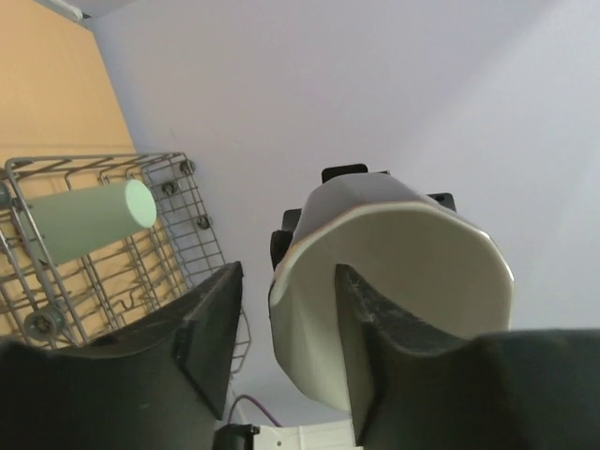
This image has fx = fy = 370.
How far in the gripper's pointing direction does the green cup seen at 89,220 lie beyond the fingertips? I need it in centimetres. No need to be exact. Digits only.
18

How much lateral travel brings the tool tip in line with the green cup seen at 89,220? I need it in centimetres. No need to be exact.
left: 23

